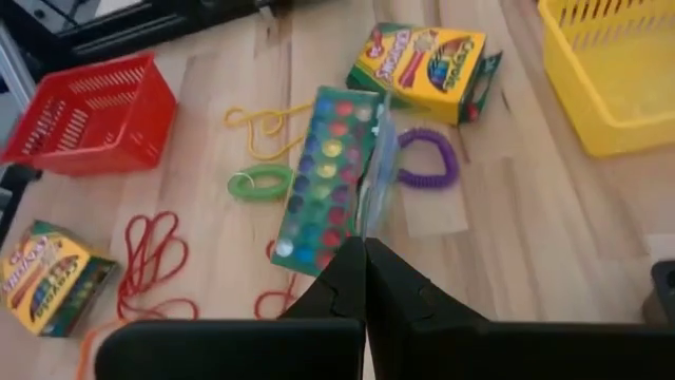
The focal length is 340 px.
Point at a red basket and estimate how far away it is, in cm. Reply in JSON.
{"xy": [92, 128], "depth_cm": 40.3}
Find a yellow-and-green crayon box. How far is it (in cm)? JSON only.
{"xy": [418, 62], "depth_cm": 27.5}
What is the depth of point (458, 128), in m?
0.273
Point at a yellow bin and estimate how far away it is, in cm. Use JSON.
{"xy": [610, 36], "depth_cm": 25.4}
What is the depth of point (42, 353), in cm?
29.3
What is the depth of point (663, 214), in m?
0.208
